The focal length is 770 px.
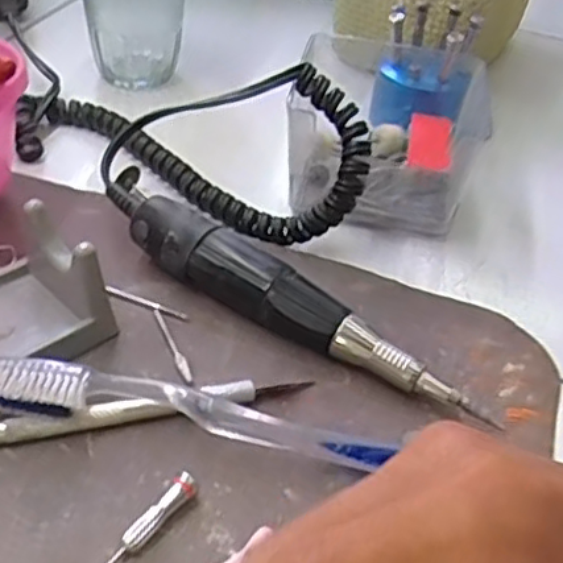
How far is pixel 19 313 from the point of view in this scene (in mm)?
310

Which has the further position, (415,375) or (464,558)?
(415,375)

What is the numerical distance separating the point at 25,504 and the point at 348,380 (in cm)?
12.6

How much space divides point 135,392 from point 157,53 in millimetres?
271

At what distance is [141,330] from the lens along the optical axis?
0.318m

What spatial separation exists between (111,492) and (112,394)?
0.115ft

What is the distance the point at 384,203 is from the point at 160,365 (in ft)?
0.506

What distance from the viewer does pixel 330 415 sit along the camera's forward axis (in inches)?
11.49

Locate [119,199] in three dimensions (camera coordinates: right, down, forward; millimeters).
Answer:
(-74, -37, 352)

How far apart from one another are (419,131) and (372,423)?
17.1 cm

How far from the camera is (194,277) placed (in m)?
0.327

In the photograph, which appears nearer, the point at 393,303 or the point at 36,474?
the point at 36,474

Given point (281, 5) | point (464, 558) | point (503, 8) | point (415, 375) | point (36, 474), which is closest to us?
point (464, 558)

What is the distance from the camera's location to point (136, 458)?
0.269 meters

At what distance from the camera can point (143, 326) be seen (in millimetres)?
319

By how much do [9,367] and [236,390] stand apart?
0.264ft

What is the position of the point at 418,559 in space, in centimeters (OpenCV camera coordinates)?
(2.7, 5.4, 15.1)

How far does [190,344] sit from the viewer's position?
0.314 meters

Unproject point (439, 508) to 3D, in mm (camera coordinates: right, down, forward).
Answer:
(32, 46, 156)

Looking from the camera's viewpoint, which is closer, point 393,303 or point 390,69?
point 393,303

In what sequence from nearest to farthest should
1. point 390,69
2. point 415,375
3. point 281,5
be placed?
point 415,375, point 390,69, point 281,5

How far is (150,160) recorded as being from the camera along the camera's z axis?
41.1 centimetres

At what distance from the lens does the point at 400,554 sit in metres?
0.150
